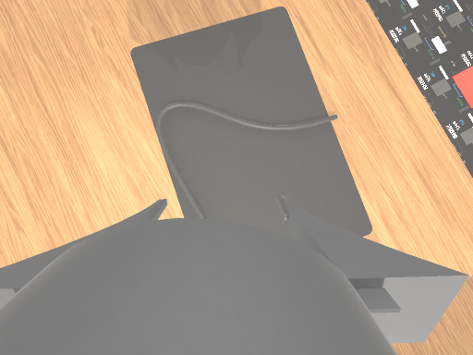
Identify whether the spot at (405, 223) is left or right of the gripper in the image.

Right.

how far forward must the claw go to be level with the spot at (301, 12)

23.0cm.

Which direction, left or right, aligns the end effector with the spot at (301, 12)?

Right.

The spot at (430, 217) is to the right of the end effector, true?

Yes.

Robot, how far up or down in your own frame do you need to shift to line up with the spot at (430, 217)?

Down: 8.7cm.

